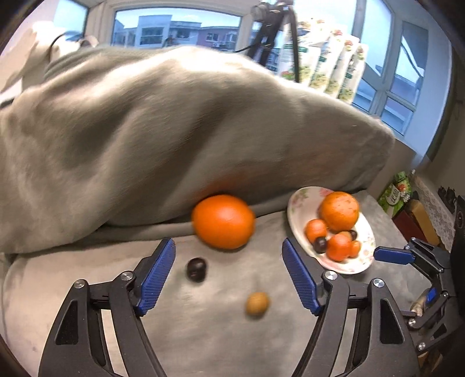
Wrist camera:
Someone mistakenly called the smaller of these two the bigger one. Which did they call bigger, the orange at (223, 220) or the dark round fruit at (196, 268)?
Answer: The dark round fruit
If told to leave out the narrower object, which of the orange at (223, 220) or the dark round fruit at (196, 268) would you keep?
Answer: The orange
